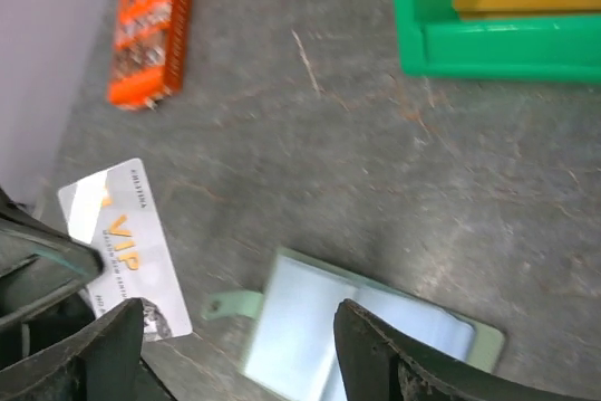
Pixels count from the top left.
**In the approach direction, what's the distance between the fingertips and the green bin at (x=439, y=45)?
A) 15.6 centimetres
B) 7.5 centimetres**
A) 15.6 centimetres

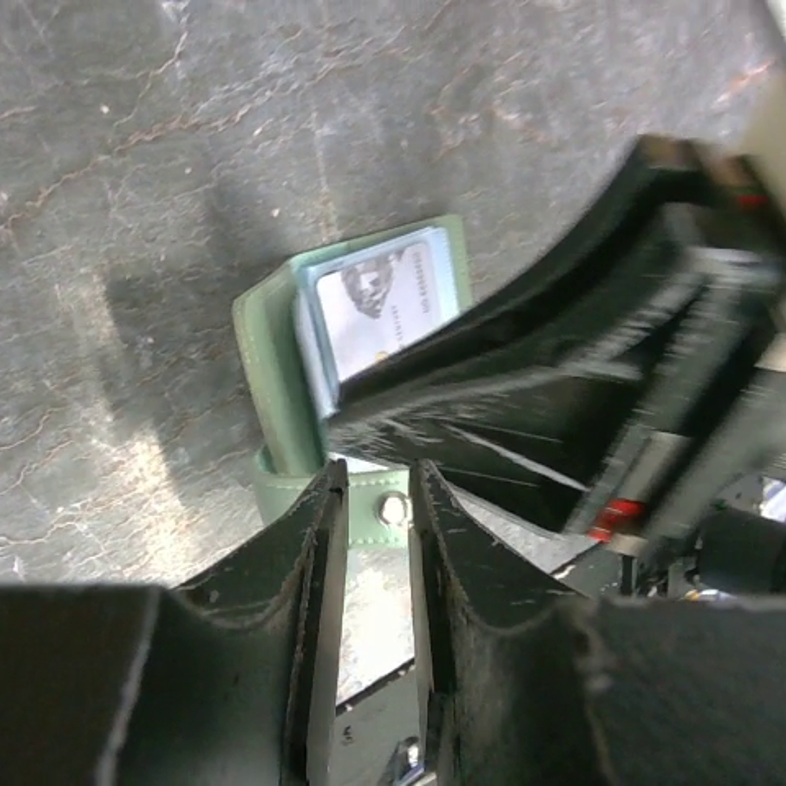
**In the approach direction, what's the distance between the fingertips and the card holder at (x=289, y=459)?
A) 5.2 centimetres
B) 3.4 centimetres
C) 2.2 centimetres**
A) 5.2 centimetres

